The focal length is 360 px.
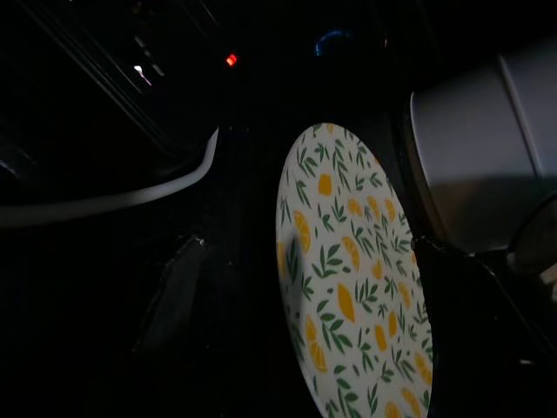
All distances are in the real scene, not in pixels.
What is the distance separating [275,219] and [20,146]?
99 millimetres

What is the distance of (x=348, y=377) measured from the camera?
0.17 m

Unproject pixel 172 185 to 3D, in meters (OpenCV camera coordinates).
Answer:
(-0.035, -0.007, 0.111)

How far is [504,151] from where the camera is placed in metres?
0.32

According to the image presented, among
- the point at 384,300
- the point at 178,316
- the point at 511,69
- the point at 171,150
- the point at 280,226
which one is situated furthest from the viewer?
the point at 511,69

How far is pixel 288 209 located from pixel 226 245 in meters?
0.03

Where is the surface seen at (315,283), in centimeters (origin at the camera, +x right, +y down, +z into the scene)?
(1.6, 3.7, 17.1)

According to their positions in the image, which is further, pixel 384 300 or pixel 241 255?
pixel 384 300

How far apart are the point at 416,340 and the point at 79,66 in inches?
9.91

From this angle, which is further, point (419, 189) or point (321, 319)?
point (419, 189)

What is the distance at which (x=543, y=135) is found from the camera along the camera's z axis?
30.5cm

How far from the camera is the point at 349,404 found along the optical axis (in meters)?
0.16

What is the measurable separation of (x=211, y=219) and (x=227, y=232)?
0.01 meters

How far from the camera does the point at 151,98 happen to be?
108 millimetres

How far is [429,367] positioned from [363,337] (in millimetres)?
90

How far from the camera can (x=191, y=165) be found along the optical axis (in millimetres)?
128

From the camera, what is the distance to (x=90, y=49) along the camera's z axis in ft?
0.32

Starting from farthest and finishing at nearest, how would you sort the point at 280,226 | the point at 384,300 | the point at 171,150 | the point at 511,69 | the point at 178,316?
the point at 511,69, the point at 384,300, the point at 280,226, the point at 171,150, the point at 178,316

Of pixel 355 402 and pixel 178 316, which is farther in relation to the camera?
pixel 355 402

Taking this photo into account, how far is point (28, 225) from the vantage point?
0.08 meters

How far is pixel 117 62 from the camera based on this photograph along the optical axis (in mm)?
102

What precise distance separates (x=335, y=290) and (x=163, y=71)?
133 millimetres

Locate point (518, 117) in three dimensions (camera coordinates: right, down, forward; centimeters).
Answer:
(21.3, -8.1, 31.6)
